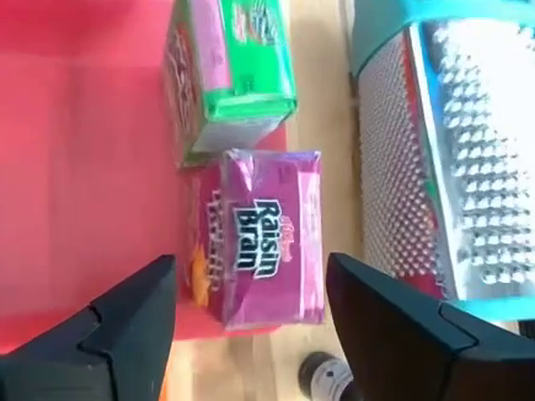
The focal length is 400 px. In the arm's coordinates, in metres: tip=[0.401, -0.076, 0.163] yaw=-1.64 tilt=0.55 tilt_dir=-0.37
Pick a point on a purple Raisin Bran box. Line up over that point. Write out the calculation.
Purple Raisin Bran box: at (261, 235)
Going straight down, the gripper lands at: (228, 273)
Offset right in the picture ≈ 0.012 m
Offset up in the picture ≈ 0.015 m
Picture right, in the arm's axes = (cos(yaw), sin(yaw)) = (cos(-1.64), sin(-1.64)) = (-0.069, -0.998)
Picture up, in the arm's axes = (-sin(yaw), cos(yaw)) = (0.998, -0.069)
Move = offset right × picture right + offset up × picture up = 0.012 × (-0.069, -0.998) + 0.015 × (0.998, -0.069) = (0.014, -0.013) m
Target = tip + move = (0.401, -0.076) + (0.014, -0.013) = (0.415, -0.089) m
Length of the move = √(0.014² + (-0.013)²) = 0.019 m
Already lined up (within 0.02 m)? 0.019 < 0.02, so yes
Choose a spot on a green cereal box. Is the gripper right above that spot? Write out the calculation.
Green cereal box: at (231, 67)
Going straight down, the gripper lands at: (228, 273)
Offset right in the picture ≈ -0.001 m
Offset up in the picture ≈ 0.082 m
Picture right, in the arm's axes = (cos(yaw), sin(yaw)) = (cos(-1.64), sin(-1.64)) = (-0.069, -0.998)
Picture up, in the arm's axes = (-sin(yaw), cos(yaw)) = (0.998, -0.069)
Move = offset right × picture right + offset up × picture up = -0.001 × (-0.069, -0.998) + 0.082 × (0.998, -0.069) = (0.082, -0.005) m
Target = tip + move = (0.401, -0.076) + (0.082, -0.005) = (0.483, -0.081) m
Length of the move = √(0.082² + (-0.005)²) = 0.082 m
Lined up (within 0.02 m)? 0.082 ≥ 0.02, so no
